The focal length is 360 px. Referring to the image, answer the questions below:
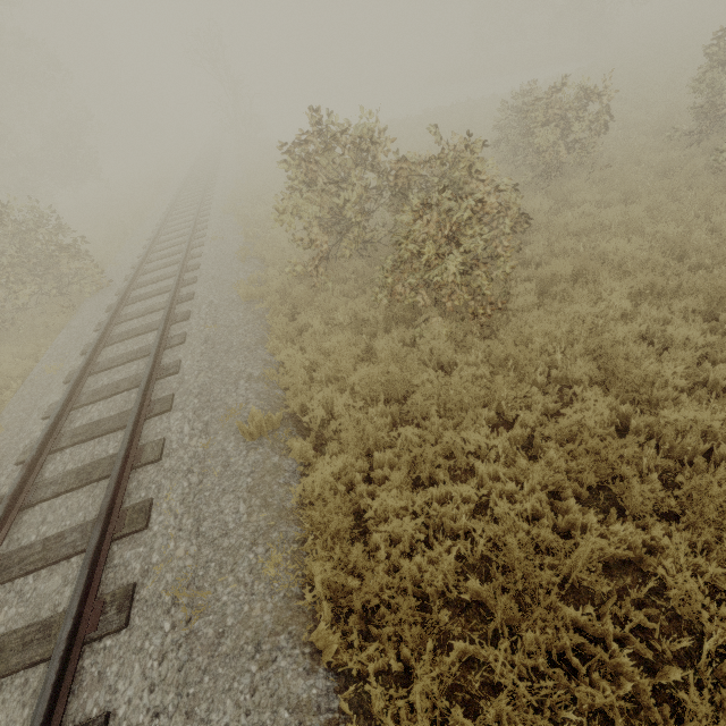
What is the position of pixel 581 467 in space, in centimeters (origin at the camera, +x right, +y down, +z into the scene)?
(256, 123, 425)

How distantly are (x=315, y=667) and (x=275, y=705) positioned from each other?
412 millimetres

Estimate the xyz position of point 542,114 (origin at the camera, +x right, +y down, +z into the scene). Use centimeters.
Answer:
(488, -676, 986)

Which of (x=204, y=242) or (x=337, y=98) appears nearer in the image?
(x=204, y=242)

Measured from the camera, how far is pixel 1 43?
20266mm

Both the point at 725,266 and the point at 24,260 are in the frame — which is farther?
the point at 24,260

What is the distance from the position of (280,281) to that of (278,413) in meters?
4.70

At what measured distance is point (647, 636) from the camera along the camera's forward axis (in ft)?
10.5

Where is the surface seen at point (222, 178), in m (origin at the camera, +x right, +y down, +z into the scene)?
(-8.41, -11.07, 21.80)

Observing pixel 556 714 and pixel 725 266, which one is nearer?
pixel 556 714

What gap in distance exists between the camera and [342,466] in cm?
480

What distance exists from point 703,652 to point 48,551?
6.60 meters

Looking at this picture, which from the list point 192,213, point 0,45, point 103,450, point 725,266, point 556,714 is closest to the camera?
point 556,714

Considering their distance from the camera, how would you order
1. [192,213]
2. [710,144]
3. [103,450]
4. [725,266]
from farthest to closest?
[192,213] > [710,144] > [725,266] > [103,450]

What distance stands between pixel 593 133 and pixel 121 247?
57.9 ft

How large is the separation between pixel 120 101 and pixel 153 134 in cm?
684

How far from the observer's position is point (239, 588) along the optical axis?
3.73 m

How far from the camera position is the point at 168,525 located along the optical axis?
170 inches

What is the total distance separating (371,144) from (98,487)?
7.36 m

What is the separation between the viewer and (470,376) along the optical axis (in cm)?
572

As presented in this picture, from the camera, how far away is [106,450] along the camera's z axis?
5551 millimetres

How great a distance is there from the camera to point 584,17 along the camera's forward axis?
30.9 meters
